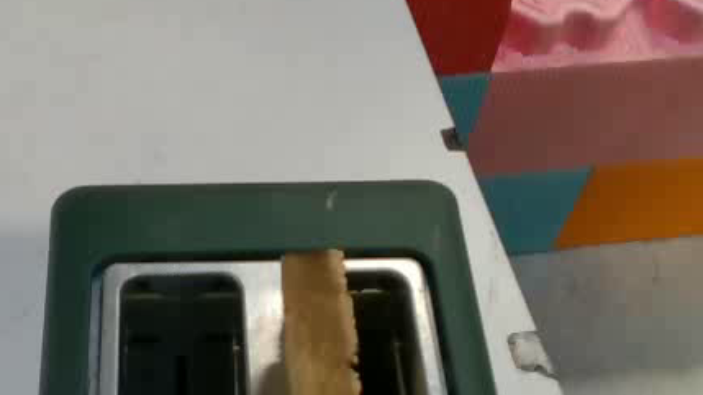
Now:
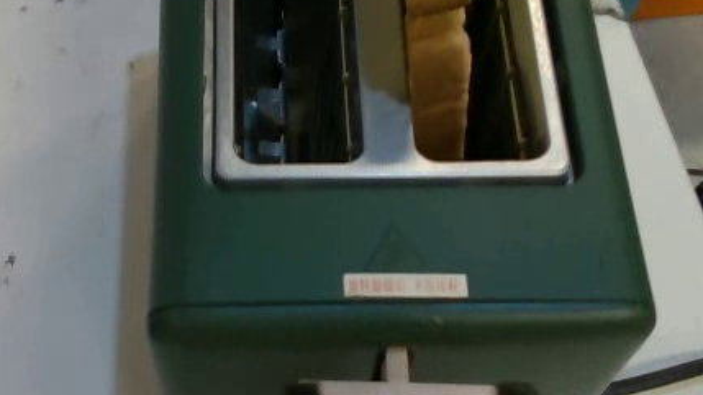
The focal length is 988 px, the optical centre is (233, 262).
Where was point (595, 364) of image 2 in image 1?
out of view
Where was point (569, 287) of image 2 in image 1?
out of view
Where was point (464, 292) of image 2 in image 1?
out of view
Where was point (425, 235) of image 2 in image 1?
out of view
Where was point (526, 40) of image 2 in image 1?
out of view
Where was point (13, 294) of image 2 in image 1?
out of view
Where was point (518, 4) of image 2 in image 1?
out of view
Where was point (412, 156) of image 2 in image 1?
out of view
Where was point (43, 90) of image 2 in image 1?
out of view
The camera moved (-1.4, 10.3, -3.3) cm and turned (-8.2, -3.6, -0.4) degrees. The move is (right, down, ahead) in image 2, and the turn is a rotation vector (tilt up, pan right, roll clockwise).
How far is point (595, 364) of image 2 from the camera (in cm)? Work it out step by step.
In image 1: out of view, so can't triangulate
Estimated depth ≈ 26.0 cm
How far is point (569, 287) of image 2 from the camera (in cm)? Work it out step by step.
In image 1: out of view, so can't triangulate
Estimated depth ≈ 24.2 cm
